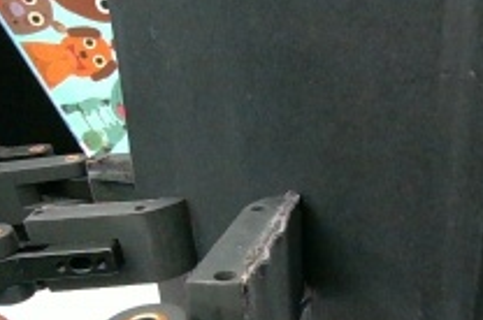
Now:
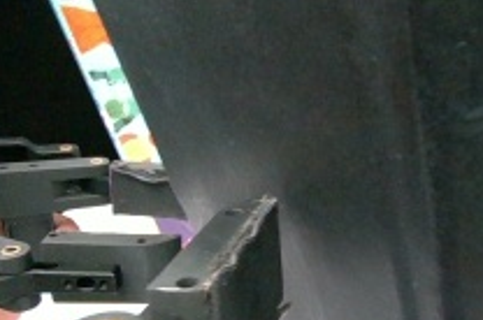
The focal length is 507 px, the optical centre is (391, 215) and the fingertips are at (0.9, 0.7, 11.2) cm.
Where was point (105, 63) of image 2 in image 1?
[77, 95]
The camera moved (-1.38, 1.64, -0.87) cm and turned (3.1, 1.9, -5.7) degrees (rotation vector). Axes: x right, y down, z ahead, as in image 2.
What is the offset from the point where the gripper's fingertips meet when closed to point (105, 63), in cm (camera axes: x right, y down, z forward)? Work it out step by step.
Match in image 1: (77, 95)
Lens distortion: small
Without the rotation = (77, 95) rotated by (-3.1, -1.9, 5.7) degrees = (70, 90)
Shift in x = 70 - 105 = -35 px
Pixels from centre = 70 - 391 = -321 px
Depth = (focal length · move right - pixels from centre · move ahead) / shift = (507 · (-1.38) - (-321) · (-0.87)) / (-35) = (-699.66 - 279.27) / (-35) = -978.93 / (-35) = 28.0 cm
Right of the camera = (x - centre x) · depth / focal length = (105 - 391) · 28.0 / 507 = -15.8 cm
Down from the camera = (y - centre y) · depth / focal length = (63 - 215) · 28.0 / 507 = -8.4 cm
From the fingertips = (right, down, depth) - fingertips = (-15.8, -8.4, 28.0) - (0.9, 0.7, 11.2) = (-16.7, -9.1, 16.8) cm
Between the fingers? no
